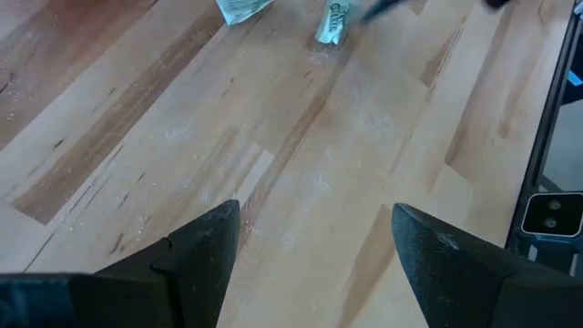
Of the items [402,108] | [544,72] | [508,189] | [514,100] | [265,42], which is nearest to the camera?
[265,42]

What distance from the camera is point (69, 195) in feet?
0.562

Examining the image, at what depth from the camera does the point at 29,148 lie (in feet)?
0.554

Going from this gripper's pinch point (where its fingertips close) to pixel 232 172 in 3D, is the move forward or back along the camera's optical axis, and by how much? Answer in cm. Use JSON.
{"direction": "forward", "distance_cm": 9.5}

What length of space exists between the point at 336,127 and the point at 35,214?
0.667 ft

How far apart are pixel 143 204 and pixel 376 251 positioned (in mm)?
171

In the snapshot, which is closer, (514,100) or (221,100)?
(221,100)

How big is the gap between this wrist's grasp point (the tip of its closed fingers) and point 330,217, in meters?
0.116

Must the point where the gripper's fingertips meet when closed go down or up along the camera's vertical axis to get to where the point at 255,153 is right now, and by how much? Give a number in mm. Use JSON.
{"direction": "up", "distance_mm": 29}

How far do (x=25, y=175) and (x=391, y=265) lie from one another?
0.819 feet

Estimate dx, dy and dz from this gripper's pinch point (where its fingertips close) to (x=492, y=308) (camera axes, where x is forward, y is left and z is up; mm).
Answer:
(-46, -33, -12)

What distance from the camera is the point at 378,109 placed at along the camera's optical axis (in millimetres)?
256

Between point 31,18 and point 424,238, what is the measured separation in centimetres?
25.0

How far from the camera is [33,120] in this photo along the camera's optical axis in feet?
0.565

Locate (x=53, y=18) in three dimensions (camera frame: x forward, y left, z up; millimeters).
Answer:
(186, 153, 94)

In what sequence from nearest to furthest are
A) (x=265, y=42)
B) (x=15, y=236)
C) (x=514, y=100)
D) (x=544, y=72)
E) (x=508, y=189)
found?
1. (x=15, y=236)
2. (x=265, y=42)
3. (x=508, y=189)
4. (x=514, y=100)
5. (x=544, y=72)

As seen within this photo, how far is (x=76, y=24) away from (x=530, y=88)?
1.428 ft

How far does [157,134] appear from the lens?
19.3 cm

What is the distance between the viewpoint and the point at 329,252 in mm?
217

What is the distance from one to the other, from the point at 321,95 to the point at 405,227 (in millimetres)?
161

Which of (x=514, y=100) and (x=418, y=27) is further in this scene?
(x=514, y=100)

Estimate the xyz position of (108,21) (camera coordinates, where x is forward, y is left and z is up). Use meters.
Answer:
(0.197, 0.125, 0.098)

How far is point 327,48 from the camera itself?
0.250 metres

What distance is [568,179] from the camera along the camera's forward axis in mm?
318

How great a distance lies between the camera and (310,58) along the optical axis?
0.797ft

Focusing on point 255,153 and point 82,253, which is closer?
point 82,253

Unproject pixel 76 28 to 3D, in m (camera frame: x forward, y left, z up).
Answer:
(0.189, 0.141, 0.090)
